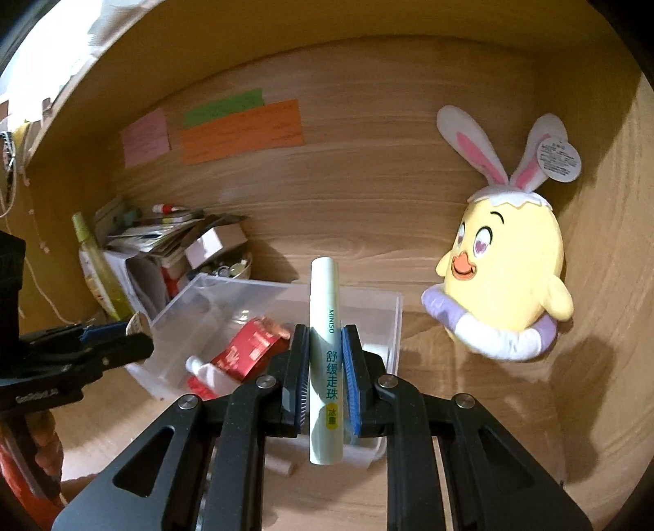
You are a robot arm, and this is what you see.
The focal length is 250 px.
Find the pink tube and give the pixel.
pink tube not visible
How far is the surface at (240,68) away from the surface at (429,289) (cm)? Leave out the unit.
37.7
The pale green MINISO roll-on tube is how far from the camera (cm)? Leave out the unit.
10.9
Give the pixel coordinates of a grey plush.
can't see any grey plush
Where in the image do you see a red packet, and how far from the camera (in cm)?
(245,349), 26.7 cm
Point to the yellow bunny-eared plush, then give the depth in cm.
(507,282), 17.5 cm
